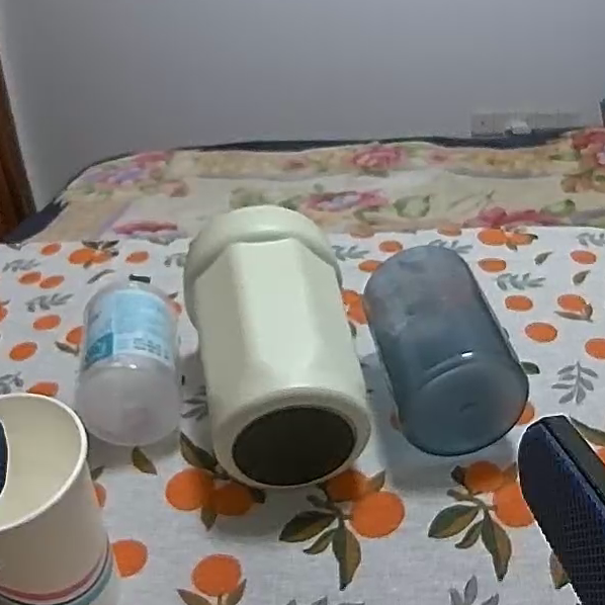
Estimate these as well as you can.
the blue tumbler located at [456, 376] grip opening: 5.8 cm
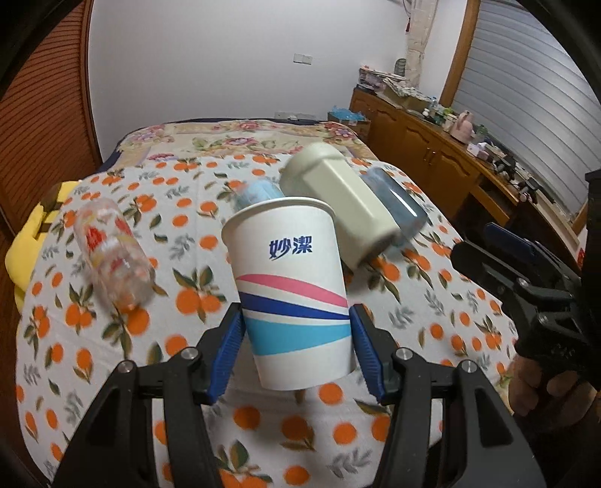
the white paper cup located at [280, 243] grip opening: 4.9 cm
